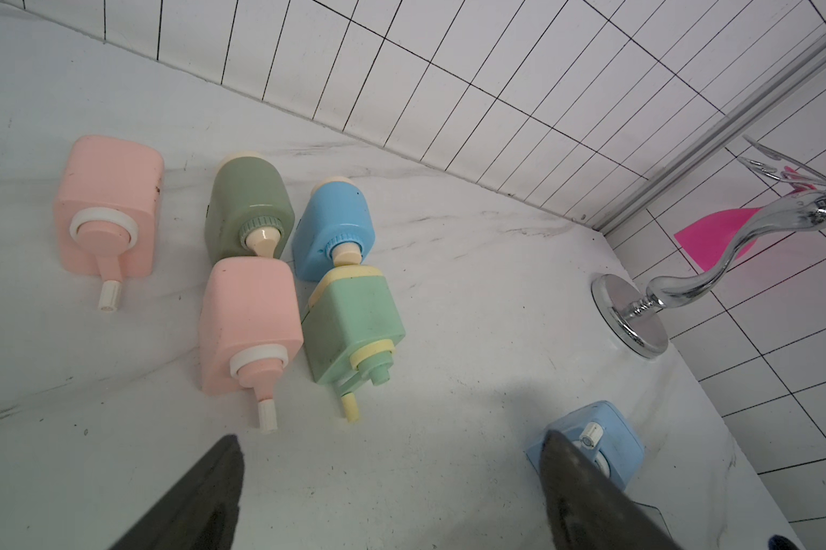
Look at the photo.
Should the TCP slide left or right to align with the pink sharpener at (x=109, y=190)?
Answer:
left
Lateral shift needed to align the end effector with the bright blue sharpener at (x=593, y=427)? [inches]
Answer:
right 6.7 inches
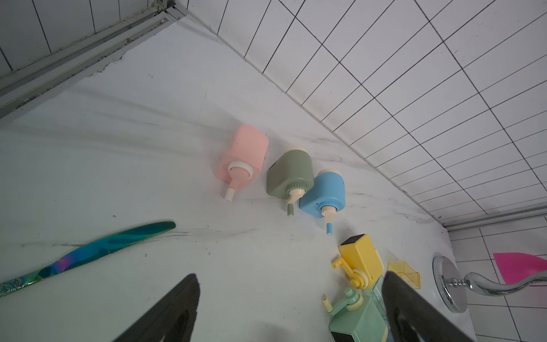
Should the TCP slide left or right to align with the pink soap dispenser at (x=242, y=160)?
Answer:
left
